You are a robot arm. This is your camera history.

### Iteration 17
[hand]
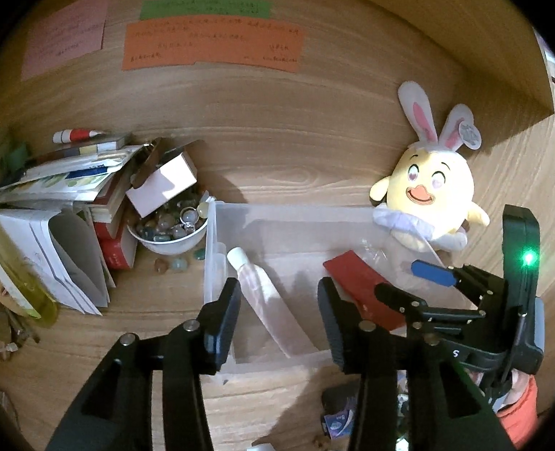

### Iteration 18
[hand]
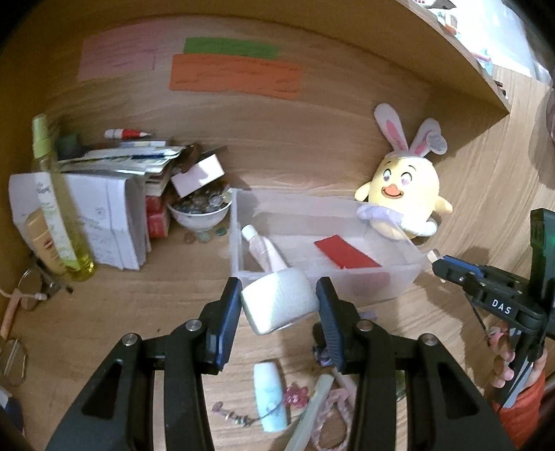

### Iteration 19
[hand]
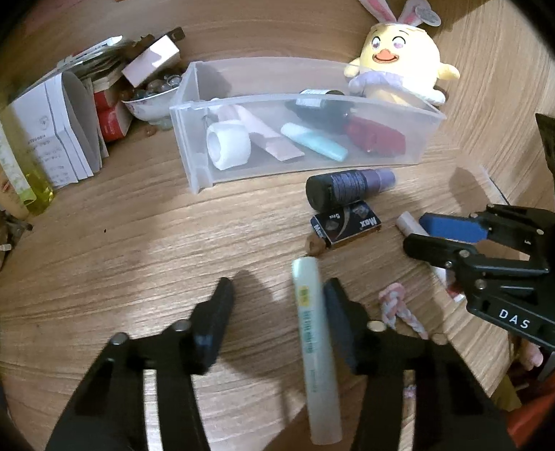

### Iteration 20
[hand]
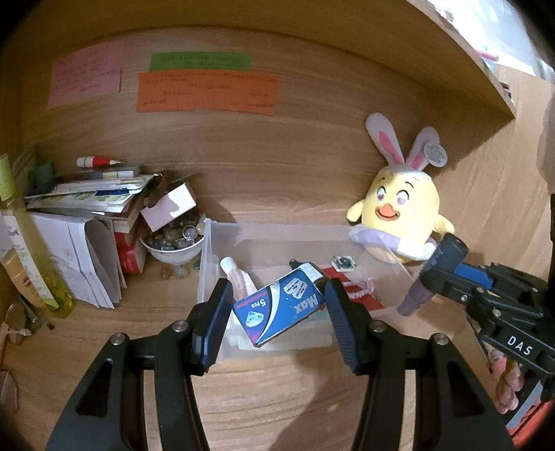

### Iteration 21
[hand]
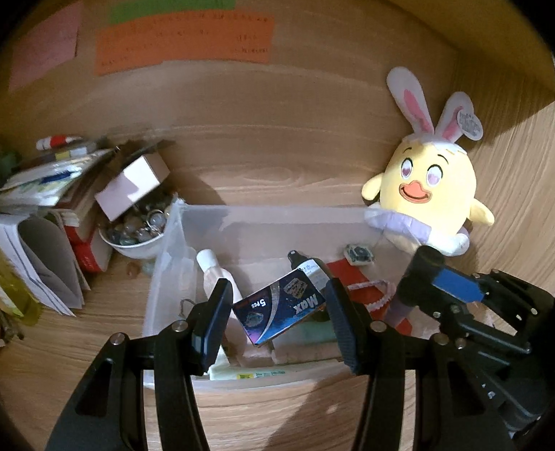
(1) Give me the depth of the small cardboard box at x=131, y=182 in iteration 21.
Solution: 17.8 cm
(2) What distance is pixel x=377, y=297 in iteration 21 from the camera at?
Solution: 21.2 cm
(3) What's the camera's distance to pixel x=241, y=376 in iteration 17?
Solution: 16.3 cm
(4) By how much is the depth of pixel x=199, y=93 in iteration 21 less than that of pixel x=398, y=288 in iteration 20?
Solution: 5.9 cm
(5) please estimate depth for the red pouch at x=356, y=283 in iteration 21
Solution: 23.2 cm
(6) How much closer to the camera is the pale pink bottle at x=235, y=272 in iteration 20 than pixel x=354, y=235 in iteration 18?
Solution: 11.6 cm
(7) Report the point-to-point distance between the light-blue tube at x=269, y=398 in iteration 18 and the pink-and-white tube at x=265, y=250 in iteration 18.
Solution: 19.6 cm
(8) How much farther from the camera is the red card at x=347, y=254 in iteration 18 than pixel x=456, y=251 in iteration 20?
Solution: 21.0 cm
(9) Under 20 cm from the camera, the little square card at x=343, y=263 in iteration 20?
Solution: no
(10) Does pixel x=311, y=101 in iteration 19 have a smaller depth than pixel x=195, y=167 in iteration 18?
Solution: yes
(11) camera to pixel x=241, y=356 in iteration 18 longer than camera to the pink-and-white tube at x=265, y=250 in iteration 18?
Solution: no
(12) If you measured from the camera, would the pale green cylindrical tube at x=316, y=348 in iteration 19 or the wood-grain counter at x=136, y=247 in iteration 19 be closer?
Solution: the pale green cylindrical tube
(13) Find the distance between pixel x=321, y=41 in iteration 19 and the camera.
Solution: 28.8 cm
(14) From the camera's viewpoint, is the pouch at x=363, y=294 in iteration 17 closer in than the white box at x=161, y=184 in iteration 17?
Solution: no
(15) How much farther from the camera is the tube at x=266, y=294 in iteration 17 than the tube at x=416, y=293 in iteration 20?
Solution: 6.9 cm
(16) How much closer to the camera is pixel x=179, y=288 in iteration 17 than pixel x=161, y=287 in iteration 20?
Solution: 4.6 cm
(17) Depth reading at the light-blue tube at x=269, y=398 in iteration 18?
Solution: 15.3 cm
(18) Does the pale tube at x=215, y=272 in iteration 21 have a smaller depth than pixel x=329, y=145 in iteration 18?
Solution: yes
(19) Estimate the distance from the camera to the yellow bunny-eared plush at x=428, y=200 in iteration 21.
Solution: 23.2 cm
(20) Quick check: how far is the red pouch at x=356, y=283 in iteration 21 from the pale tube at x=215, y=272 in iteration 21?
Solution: 15.3 cm
